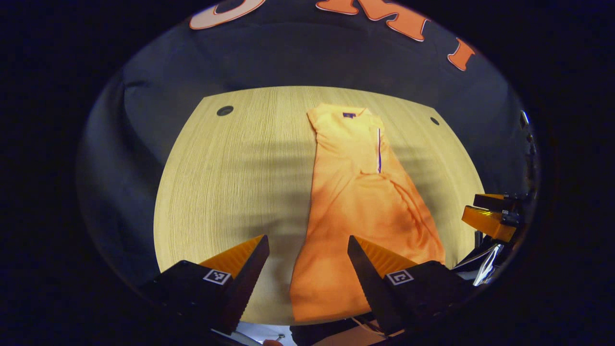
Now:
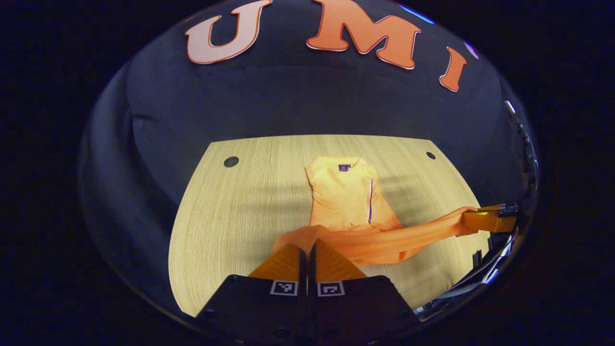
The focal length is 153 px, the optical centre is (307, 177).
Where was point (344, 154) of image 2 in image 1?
[348, 104]
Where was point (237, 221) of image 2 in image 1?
[230, 170]
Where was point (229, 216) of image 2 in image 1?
[221, 166]
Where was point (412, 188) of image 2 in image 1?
[418, 147]
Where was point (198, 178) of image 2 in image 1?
[187, 131]
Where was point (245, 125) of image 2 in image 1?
[242, 73]
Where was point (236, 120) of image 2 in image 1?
[233, 69]
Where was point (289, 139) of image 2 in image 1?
[288, 88]
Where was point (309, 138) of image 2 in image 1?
[310, 89]
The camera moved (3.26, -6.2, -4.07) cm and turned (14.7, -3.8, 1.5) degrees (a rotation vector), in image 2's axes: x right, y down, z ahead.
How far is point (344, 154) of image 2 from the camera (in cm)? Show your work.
In image 1: (348, 104)
Lens distortion: too large to triangulate
Estimated depth ~ 54.5 cm
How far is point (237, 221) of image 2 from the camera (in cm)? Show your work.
In image 1: (230, 170)
Lens distortion: too large to triangulate
Estimated depth ~ 35.0 cm
